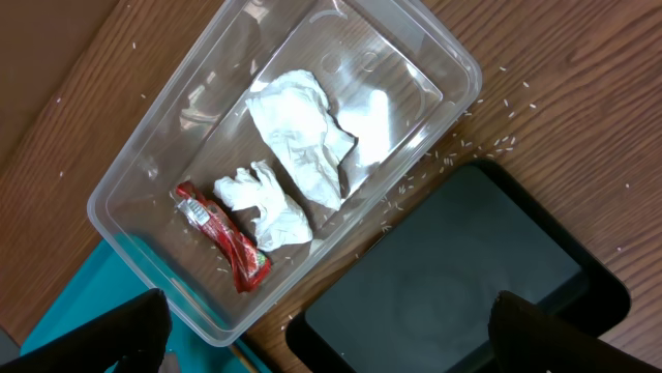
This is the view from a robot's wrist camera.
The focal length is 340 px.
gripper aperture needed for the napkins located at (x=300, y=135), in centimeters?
7 cm
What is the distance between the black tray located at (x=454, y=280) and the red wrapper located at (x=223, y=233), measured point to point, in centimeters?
25 cm
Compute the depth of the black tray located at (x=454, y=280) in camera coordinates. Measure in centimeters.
34 cm
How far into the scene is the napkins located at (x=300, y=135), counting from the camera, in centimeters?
33 cm
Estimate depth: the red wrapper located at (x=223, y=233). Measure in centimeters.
37 cm
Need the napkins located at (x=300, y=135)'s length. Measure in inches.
5 in
